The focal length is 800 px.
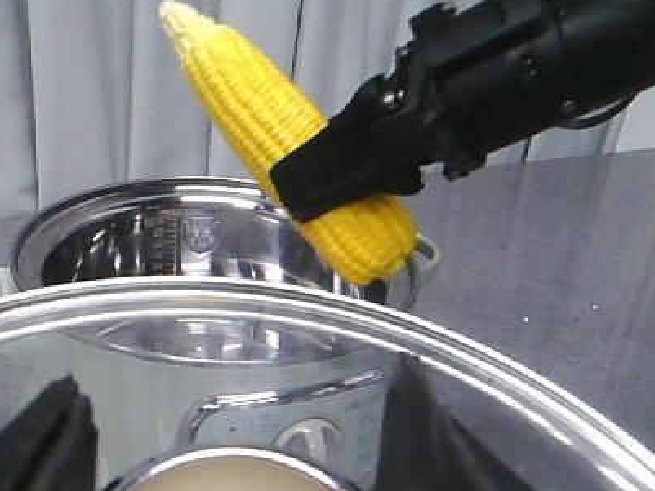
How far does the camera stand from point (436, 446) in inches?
4.02

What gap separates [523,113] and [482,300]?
1.355ft

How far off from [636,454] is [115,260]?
406 mm

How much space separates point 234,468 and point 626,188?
3.495ft

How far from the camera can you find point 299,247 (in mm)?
556

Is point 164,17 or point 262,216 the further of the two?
point 262,216

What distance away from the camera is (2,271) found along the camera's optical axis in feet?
1.451

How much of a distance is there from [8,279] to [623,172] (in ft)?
3.056

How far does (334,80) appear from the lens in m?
0.926

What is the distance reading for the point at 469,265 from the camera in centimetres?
81.4

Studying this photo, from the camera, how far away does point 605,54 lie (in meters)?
0.331

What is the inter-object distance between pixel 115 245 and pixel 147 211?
0.036 m

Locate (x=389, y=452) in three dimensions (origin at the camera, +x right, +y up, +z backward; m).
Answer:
(0.009, -0.029, -0.112)

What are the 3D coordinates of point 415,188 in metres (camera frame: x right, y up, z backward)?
(0.040, 0.026, -0.374)

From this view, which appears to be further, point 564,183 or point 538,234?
point 564,183

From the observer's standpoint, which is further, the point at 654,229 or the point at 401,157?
the point at 654,229

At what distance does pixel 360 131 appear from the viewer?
1.194 ft

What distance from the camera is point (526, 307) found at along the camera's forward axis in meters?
0.744

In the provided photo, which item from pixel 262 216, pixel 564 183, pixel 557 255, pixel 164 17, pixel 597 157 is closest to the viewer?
pixel 164 17

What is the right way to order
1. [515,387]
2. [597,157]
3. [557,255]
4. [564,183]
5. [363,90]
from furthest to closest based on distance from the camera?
[597,157]
[564,183]
[557,255]
[363,90]
[515,387]

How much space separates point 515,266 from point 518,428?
65.5cm

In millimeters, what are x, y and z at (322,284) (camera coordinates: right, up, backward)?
(-3, -27, -548)

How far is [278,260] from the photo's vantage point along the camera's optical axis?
0.565 m
